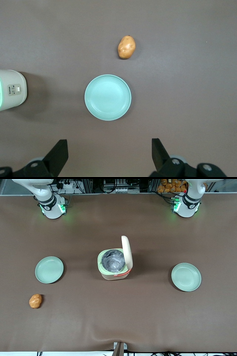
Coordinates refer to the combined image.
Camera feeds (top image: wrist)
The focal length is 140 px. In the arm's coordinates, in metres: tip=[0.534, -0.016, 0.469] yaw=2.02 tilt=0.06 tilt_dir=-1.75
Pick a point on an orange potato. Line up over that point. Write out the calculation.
Orange potato: at (126, 46)
Spot straight below the gripper: (124, 91)
Gap right in the image ≈ 0.014 m
Gap up in the image ≈ 0.180 m
Image right, in the arm's axes = (cos(yaw), sin(yaw)) = (cos(2.02), sin(2.02)) = (-0.434, 0.901)
Image up, in the arm's axes = (-sin(yaw), cos(yaw)) = (-0.901, -0.434)
Move = gap right * image right + gap up * image up = 0.014 * (-0.434, 0.901) + 0.180 * (-0.901, -0.434) = (-0.168, -0.066) m
Goal = tip + move = (0.534, -0.016) + (-0.168, -0.066) = (0.366, -0.082) m
Distance to move = sqrt((-0.168)^2 + (-0.066)^2) = 0.180 m
Lined up before the move (within 0.02 m)? 0.180 >= 0.02, so no
